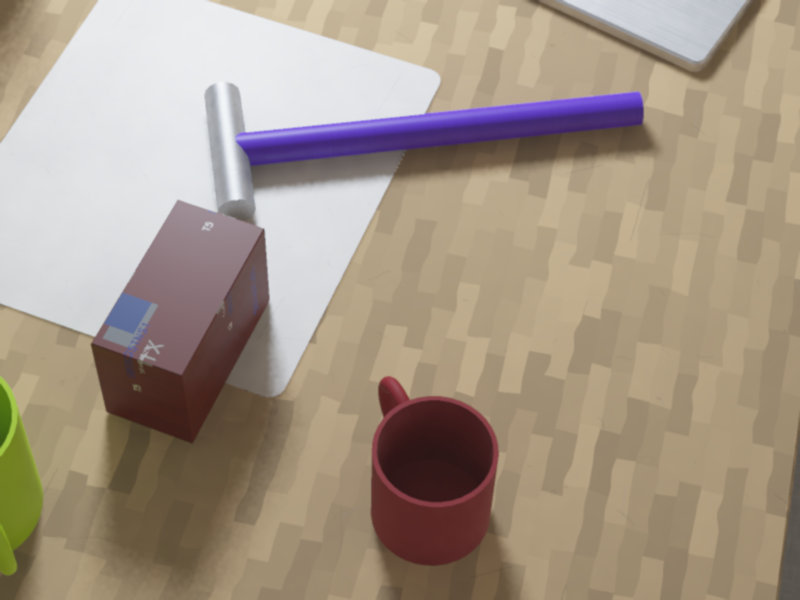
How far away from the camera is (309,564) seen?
3.508ft

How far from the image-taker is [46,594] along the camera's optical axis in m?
1.054

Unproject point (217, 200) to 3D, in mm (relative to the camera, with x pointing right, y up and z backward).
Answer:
(-128, 70, -1208)

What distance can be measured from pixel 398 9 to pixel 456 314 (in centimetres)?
29.0

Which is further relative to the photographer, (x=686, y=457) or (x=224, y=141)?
(x=224, y=141)

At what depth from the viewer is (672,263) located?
1207 millimetres

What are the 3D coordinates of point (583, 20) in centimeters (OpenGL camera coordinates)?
(14.3, 21.7, -133.5)

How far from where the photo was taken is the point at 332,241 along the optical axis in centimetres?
121.0

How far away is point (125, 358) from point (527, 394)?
0.884 ft

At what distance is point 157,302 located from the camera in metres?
1.077

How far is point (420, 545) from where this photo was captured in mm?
1049

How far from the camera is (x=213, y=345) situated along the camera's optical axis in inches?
42.83

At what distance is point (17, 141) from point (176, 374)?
300mm

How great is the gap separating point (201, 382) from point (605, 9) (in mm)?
465

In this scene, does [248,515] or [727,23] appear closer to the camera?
[248,515]

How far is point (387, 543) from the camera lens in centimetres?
107.1
